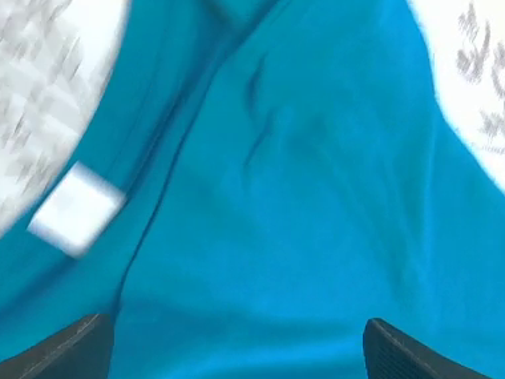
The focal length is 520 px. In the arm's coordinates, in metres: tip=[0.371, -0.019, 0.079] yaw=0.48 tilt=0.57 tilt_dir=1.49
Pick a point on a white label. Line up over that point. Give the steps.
White label: pixel (81, 206)
Going straight down, the gripper lands at: (183, 252)
Error right in the picture ≈ -0.036 m
Error up in the picture ≈ 0.022 m
Picture right, in the arm's axes = (cos(yaw), sin(yaw)) = (cos(0.48), sin(0.48)) = (0.887, 0.462)
Picture up, in the arm's axes = (-sin(yaw), cos(yaw)) = (-0.462, 0.887)
Move = error right · picture right + error up · picture up = -0.036 · (0.887, 0.462) + 0.022 · (-0.462, 0.887) = (-0.042, 0.003) m
New position = tip + move = (0.371, -0.019) + (-0.042, 0.003) = (0.329, -0.016) m
Distance to move = √((-0.042)² + 0.003²) = 0.042 m
Lined up before moving (within 0.02 m)? 0.042 ≥ 0.02, so no
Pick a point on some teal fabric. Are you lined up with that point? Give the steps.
Teal fabric: pixel (308, 201)
Going straight down, the gripper lands at: (183, 252)
Error right in the picture ≈ 0.053 m
Error up in the picture ≈ 0.017 m
Picture right, in the arm's axes = (cos(yaw), sin(yaw)) = (cos(0.48), sin(0.48)) = (0.887, 0.462)
Picture up, in the arm's axes = (-sin(yaw), cos(yaw)) = (-0.462, 0.887)
Move = error right · picture right + error up · picture up = 0.053 · (0.887, 0.462) + 0.017 · (-0.462, 0.887) = (0.039, 0.040) m
New position = tip + move = (0.371, -0.019) + (0.039, 0.040) = (0.410, 0.021) m
Distance to move = √(0.039² + 0.040²) = 0.056 m
Lined up (within 0.02 m)? 0.056 ≥ 0.02, so no
